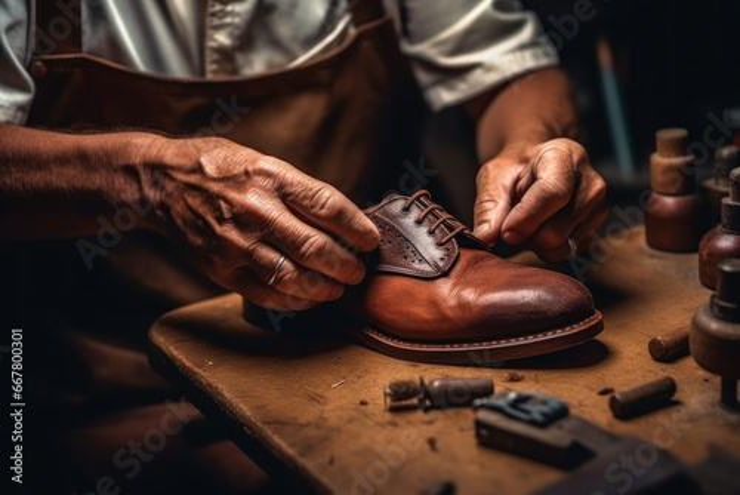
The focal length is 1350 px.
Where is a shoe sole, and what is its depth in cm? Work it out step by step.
Location: (483, 349)
Edge pixels: (361, 343), (601, 331)
Size in the image = √((601 - 361)² + (343 - 331)²) = 240 px
True size ≈ 18.0 cm
Depth = focal length × true size / size in the image = 1350 × 18.0 / 240 = 101.2 cm
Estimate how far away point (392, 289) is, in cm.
105.4
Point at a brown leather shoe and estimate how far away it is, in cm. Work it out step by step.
Location: (462, 295)
Edge pixels: (370, 266), (592, 337)
Size in the image = √((592 - 370)² + (337 - 266)²) = 233 px
True size ≈ 17.9 cm
Depth = focal length × true size / size in the image = 1350 × 17.9 / 233 = 103.7 cm
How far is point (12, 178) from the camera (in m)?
1.135
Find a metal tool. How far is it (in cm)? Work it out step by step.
Location: (435, 393)
Edge pixels: (384, 397), (492, 389)
Size in the image = √((492 - 384)² + (397 - 389)²) = 108 px
True size ≈ 7.6 cm
Depth = focal length × true size / size in the image = 1350 × 7.6 / 108 = 95.0 cm
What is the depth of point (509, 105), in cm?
137.6
